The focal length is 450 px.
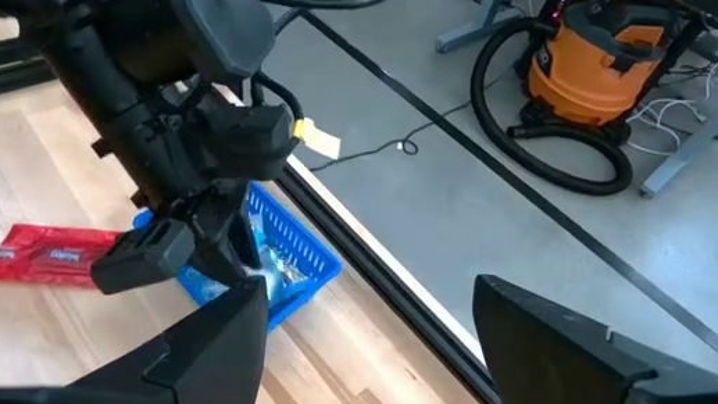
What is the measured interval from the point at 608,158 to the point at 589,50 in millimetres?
507

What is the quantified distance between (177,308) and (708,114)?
308.8 cm

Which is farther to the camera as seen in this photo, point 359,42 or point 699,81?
point 699,81

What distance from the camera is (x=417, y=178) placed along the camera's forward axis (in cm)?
181.1

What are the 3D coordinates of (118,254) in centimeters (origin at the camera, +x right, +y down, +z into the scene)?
(-13.4, 2.9, 24.2)

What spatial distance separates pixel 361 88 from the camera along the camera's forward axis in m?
2.12

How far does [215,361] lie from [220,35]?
0.19 metres

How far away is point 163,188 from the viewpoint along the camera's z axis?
27.7 centimetres

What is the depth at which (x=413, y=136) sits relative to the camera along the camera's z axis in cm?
196.9

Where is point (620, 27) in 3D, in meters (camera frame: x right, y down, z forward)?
(1.099, -0.739, 1.976)

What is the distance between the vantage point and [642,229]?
6.215ft

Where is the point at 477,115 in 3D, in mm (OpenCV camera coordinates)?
(536, -392, 2107)

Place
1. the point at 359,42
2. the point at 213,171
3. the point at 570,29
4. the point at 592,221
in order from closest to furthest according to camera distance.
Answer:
1. the point at 213,171
2. the point at 592,221
3. the point at 570,29
4. the point at 359,42

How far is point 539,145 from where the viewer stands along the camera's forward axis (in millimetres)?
2119

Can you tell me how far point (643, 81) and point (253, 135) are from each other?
90.23 inches

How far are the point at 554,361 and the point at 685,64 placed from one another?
10.992 feet

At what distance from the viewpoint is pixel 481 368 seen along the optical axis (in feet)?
1.31

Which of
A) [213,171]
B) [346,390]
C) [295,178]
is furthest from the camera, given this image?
[295,178]

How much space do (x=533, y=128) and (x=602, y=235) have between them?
578 mm

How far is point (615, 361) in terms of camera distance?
0.07m

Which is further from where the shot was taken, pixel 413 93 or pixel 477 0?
pixel 477 0

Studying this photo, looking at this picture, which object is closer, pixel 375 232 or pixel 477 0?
pixel 375 232

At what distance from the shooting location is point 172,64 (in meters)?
0.23
